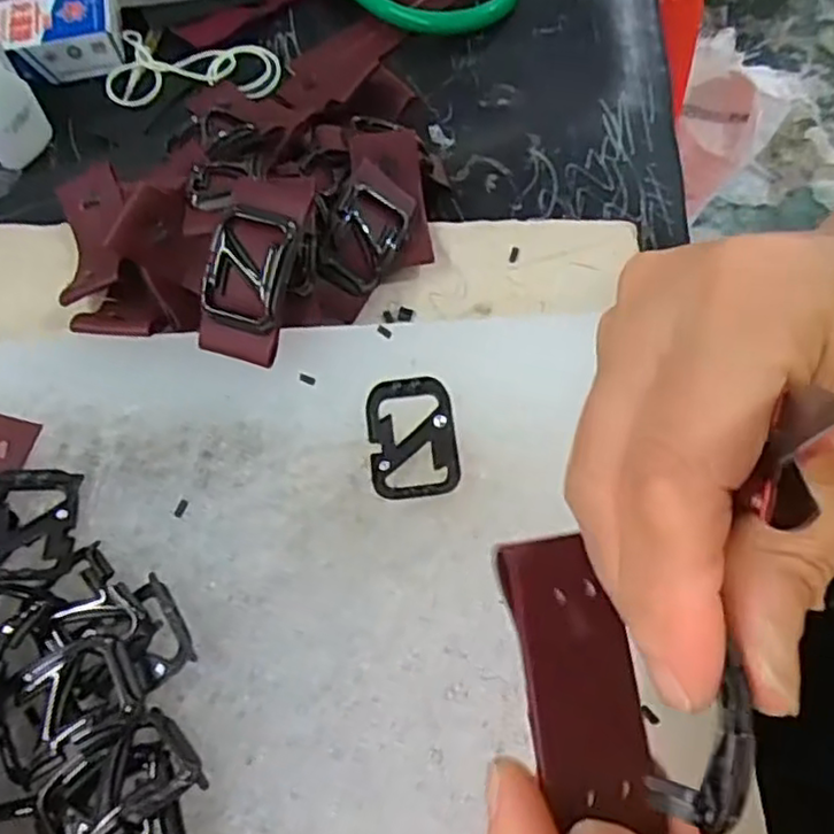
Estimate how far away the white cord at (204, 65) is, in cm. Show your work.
Edge pixels: (113, 69), (276, 88)
Physical span ≈ 8.2 cm
Apparent span = sqrt((276 - 113)^2 + (88 - 69)^2) = 164 px
Focal length ≈ 760 px
Depth = focal length * physical span / apparent span = 760 * 8.2 / 164 = 38.0 cm
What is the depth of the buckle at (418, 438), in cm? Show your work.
Edge pixels: (414, 377), (414, 498)
Physical span ≈ 3.8 cm
Apparent span = 498 - 377 = 121 px
Depth = focal length * physical span / apparent span = 760 * 3.8 / 121 = 23.9 cm
